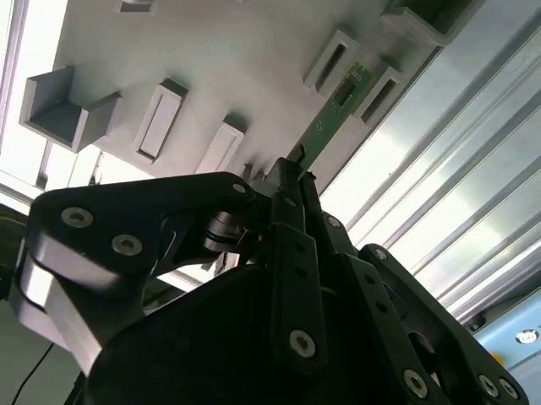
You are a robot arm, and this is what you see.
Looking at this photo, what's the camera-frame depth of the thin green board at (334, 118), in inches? 6.3 inches
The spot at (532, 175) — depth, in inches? 9.7 inches
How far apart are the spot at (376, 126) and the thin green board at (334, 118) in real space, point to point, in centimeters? 8.8 centimeters
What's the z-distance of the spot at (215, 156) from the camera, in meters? 0.240 meters
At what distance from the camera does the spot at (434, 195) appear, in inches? 10.3 inches
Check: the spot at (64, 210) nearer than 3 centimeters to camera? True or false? False
